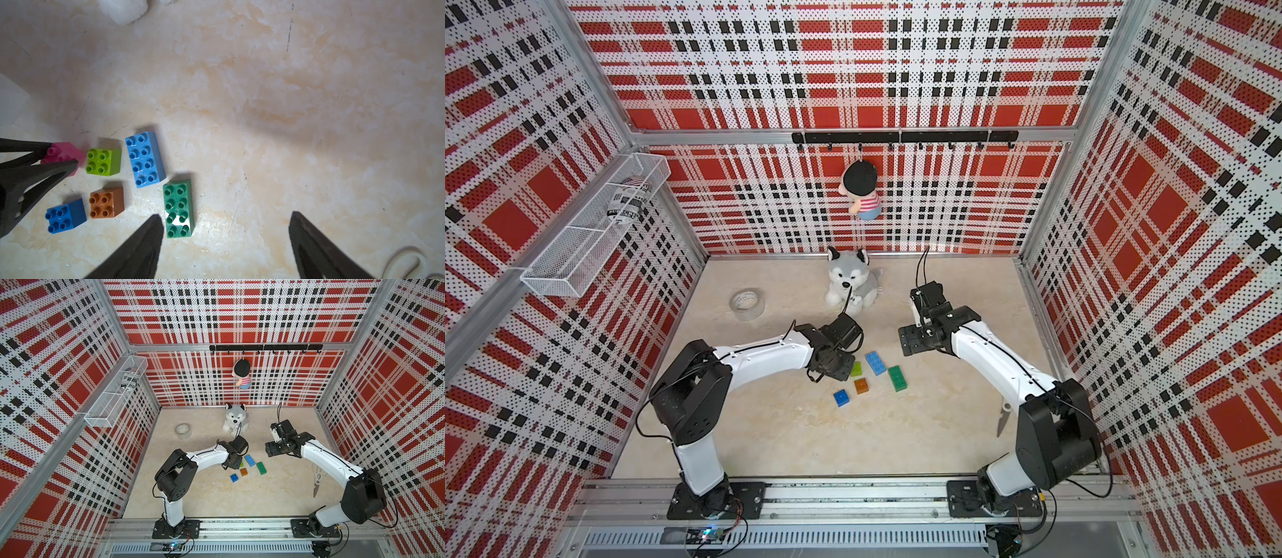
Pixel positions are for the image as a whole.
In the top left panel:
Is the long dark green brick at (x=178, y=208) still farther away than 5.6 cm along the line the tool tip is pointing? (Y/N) Y
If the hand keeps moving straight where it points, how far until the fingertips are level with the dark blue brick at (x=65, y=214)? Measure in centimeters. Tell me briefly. About 8.0 cm.
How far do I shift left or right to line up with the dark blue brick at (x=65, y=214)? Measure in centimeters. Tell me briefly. 21.3 cm to the left, roughly.
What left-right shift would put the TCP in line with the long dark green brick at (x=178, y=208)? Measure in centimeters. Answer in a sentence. It's 5.7 cm to the left.
